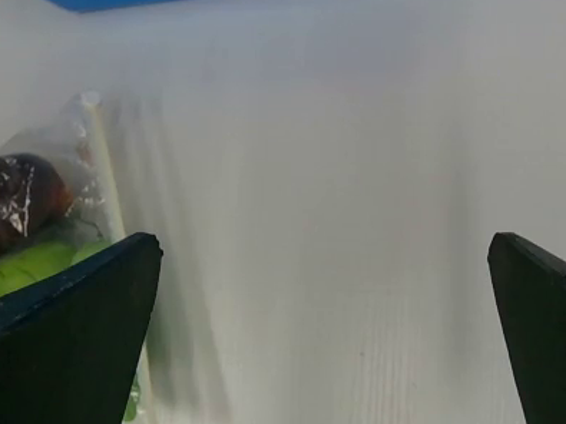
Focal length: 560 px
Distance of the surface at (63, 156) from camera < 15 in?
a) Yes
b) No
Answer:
b) No
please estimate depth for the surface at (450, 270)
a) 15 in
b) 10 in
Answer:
a) 15 in
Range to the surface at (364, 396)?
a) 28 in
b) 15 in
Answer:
b) 15 in
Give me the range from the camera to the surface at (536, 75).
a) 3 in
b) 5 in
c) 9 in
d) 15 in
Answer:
d) 15 in
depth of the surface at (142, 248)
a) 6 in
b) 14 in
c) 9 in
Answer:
a) 6 in
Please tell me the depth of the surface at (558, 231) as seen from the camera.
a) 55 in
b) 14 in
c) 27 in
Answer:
b) 14 in
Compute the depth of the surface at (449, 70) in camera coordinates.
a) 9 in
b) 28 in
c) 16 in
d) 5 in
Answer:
c) 16 in
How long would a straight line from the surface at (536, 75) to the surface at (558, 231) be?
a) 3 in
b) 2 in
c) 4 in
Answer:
c) 4 in
